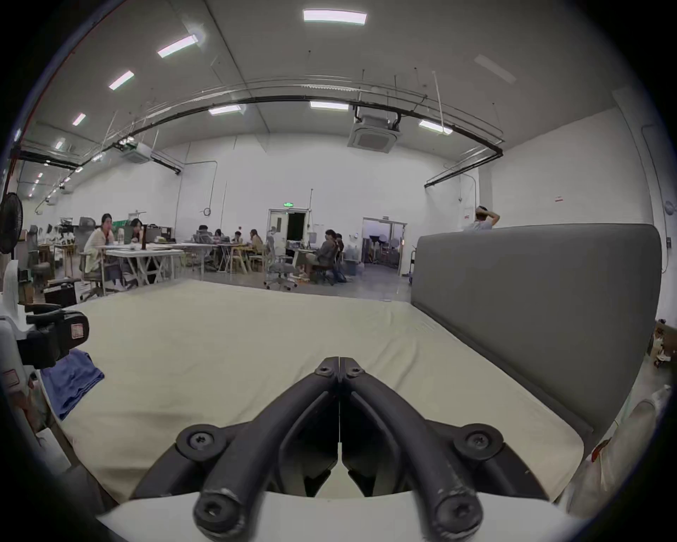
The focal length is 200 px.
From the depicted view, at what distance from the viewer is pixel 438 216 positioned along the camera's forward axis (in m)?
7.52

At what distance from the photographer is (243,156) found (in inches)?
258.26

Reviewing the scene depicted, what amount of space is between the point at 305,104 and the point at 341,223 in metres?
4.39

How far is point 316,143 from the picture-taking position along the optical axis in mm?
6770

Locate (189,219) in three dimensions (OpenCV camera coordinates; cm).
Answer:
(-613.1, -212.9, 662.4)

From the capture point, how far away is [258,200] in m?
6.88

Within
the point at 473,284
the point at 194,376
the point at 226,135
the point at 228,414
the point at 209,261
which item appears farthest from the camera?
the point at 226,135

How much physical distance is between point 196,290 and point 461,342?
1623 millimetres

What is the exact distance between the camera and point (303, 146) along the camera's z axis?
6748 mm

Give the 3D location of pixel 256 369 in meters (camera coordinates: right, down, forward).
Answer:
(-0.231, 0.278, 0.494)

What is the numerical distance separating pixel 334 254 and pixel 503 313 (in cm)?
410.2

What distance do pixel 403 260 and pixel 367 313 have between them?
273.72 inches

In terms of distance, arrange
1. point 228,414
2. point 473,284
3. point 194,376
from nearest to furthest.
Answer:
point 228,414
point 194,376
point 473,284

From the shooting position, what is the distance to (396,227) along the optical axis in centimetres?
764.0

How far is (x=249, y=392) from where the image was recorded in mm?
391

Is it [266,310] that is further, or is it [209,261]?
[209,261]

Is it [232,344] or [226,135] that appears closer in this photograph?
[232,344]

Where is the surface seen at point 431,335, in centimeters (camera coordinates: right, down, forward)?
(43.2, 30.0, 83.8)

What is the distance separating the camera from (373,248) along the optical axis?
7.64 m

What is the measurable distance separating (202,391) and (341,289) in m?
4.08

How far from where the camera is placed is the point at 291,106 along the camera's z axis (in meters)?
4.91

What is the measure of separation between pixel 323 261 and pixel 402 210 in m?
4.57
